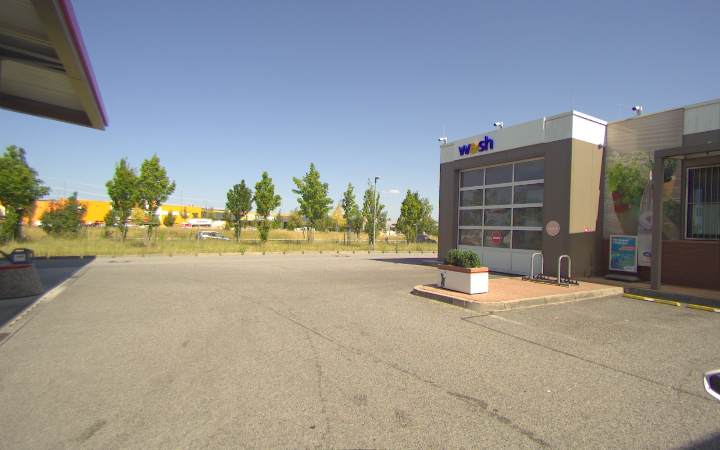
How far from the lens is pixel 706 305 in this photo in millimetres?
6924

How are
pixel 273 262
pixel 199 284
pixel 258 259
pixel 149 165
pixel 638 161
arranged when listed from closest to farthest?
pixel 199 284 < pixel 638 161 < pixel 273 262 < pixel 258 259 < pixel 149 165

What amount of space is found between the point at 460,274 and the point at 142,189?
19862mm

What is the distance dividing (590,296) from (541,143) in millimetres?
4765

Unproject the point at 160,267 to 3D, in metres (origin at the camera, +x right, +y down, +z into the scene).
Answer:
(-6.47, 1.24, 11.82)

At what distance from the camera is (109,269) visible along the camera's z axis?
1125 cm

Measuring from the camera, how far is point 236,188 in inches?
1246

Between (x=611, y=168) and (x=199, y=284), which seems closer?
(x=199, y=284)

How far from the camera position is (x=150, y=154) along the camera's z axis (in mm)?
21403

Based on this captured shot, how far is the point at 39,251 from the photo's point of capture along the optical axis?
56.0ft

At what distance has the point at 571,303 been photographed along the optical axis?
22.9 ft

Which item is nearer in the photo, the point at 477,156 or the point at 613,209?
the point at 613,209

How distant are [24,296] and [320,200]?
23587mm

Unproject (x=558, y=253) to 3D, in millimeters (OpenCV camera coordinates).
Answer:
(4555, 575, 8610)

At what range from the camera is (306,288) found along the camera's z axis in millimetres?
8312

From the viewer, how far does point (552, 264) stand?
10.4 m

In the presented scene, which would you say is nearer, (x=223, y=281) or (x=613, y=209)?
(x=223, y=281)

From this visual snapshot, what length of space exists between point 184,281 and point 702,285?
40.4ft

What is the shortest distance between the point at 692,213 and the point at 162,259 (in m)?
16.7

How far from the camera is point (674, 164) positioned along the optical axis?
9395mm

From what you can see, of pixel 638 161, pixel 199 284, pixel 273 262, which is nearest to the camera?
pixel 199 284

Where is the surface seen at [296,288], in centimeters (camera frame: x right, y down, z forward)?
(-147, 132, 827)

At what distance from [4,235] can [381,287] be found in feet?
77.3
